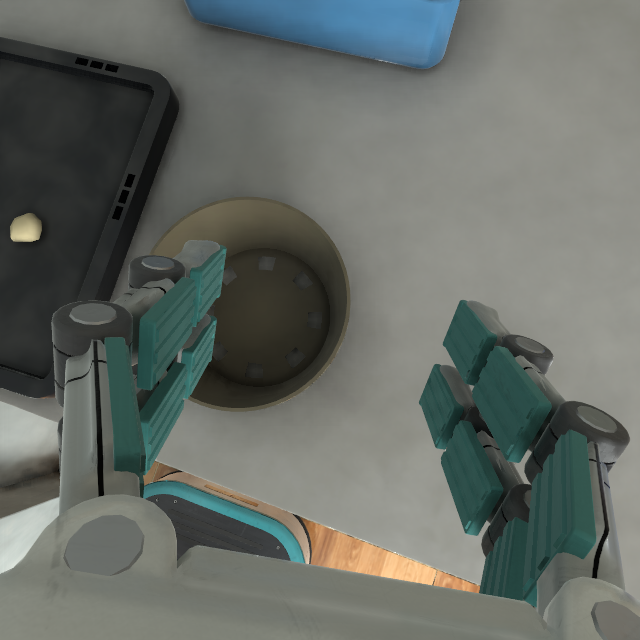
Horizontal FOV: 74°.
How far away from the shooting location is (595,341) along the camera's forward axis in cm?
28.6

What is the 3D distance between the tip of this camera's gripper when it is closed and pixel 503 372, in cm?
5.7

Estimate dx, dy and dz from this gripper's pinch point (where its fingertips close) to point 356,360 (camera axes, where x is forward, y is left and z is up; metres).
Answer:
(0.147, -0.022, -0.018)

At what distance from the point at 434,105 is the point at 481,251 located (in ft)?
0.390

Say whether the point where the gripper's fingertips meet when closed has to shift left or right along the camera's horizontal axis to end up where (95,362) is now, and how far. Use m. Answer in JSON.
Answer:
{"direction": "left", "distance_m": 0.044}

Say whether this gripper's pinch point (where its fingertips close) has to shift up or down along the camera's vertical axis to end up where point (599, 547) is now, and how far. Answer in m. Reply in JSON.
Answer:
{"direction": "down", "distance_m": 0.026}

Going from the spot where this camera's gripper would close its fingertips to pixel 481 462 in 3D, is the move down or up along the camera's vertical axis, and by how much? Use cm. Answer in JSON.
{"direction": "down", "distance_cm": 3.0}

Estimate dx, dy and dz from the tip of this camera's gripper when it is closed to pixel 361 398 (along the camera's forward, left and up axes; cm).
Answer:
(14.3, -2.5, -4.4)

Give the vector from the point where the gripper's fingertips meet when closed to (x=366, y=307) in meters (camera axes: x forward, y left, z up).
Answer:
(0.152, -0.029, 0.019)

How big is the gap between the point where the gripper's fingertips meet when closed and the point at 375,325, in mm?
154

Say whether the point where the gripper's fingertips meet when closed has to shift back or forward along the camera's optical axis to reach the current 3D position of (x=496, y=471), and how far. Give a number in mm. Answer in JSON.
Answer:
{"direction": "back", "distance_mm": 27}

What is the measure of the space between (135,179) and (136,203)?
0.017 m

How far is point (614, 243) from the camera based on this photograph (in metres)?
0.296

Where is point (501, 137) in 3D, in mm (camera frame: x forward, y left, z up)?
(314, -134, 135)

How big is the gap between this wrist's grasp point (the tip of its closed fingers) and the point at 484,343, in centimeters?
5.0

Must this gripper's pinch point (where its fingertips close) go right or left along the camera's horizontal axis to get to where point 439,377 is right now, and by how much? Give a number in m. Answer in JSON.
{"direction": "right", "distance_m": 0.041}

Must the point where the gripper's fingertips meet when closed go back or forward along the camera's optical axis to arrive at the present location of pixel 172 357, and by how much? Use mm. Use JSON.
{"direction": "back", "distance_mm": 39}

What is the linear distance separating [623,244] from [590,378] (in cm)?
9.7

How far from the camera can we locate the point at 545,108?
315 millimetres

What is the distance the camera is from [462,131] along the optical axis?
31.7 cm
